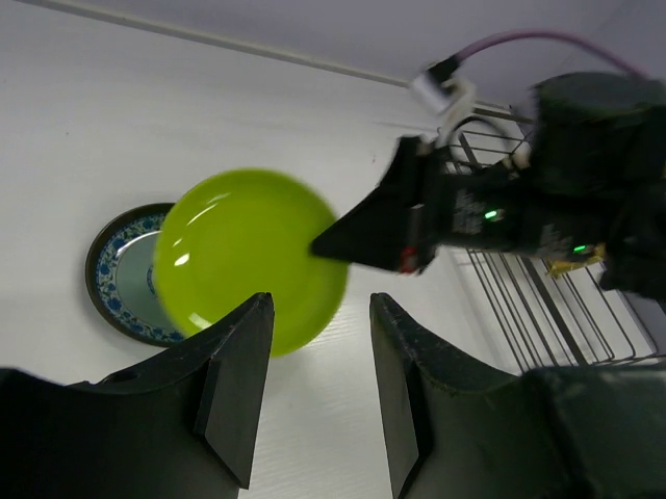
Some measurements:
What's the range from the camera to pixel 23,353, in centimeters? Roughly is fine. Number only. 30
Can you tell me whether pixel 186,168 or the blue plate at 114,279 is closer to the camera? blue plate at 114,279
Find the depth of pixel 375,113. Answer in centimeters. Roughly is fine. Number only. 68
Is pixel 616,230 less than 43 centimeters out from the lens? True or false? true
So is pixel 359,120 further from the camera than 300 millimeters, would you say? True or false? true
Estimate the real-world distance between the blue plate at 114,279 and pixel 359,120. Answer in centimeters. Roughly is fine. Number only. 44
